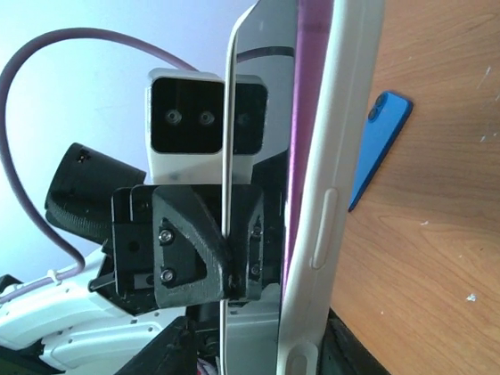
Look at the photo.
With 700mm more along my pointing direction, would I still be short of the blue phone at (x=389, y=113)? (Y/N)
N
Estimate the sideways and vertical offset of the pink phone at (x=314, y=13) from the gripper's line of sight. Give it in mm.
Needs 9mm right and 76mm up to point at the pink phone at (x=314, y=13).
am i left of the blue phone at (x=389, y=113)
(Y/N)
Y
